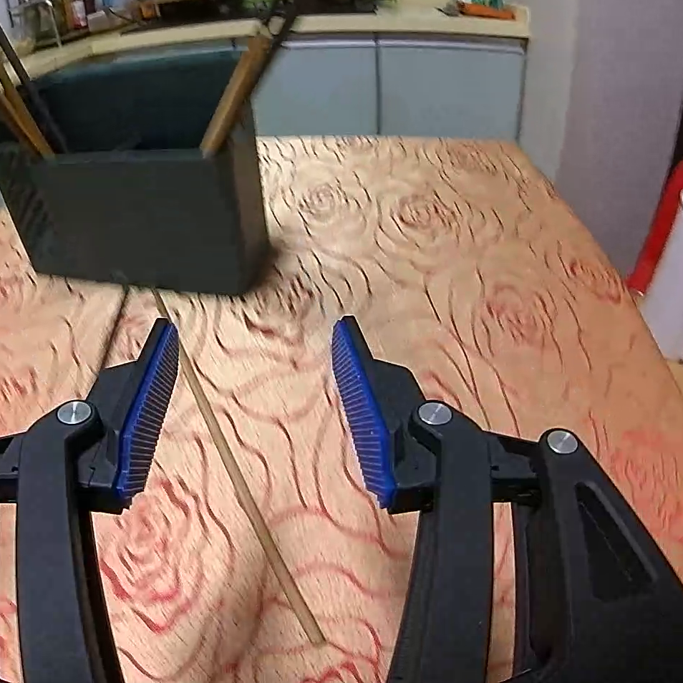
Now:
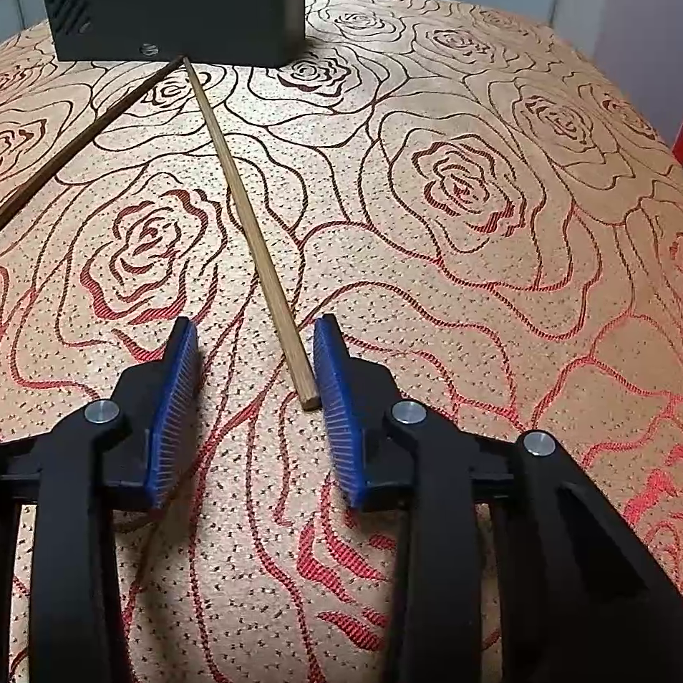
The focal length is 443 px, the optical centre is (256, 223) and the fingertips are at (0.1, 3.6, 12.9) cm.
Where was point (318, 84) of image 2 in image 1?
[281, 324]
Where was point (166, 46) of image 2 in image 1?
[134, 273]
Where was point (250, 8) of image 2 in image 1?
[209, 245]
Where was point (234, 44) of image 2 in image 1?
[198, 273]
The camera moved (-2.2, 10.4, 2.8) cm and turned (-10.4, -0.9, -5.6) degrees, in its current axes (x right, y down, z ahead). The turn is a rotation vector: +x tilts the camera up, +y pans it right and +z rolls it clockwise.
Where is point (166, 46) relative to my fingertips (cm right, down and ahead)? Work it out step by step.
Match in image 1: (134, 273)
Lens distortion: too large to triangulate
Depth: about 30.4 cm
Right of the camera: about -6.6 cm
Down from the camera: about -13.1 cm
Offset = (right, down, depth) - fingertips = (-6.6, -13.1, 30.4) - (0.1, 3.6, 12.9) = (-6.7, -16.7, 17.5) cm
Is that point where the fingertips would close? no
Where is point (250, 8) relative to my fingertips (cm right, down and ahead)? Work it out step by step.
Match in image 1: (209, 245)
Lens distortion: too large to triangulate
Depth: about 26.7 cm
Right of the camera: about -0.4 cm
Down from the camera: about -14.2 cm
Offset = (right, down, depth) - fingertips = (-0.4, -14.2, 26.7) - (0.1, 3.6, 12.9) = (-0.5, -17.8, 13.8) cm
Is that point where the fingertips would close? no
